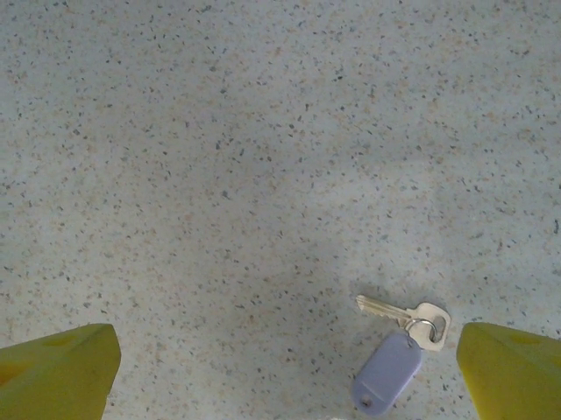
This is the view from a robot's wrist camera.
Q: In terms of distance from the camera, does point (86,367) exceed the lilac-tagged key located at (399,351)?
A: no
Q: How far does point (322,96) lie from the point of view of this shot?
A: 21.4 centimetres
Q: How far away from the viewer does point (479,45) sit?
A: 20.9 centimetres
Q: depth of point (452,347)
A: 18.9 centimetres
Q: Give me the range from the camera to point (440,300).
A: 19.3 centimetres
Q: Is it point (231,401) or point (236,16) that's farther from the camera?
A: point (236,16)
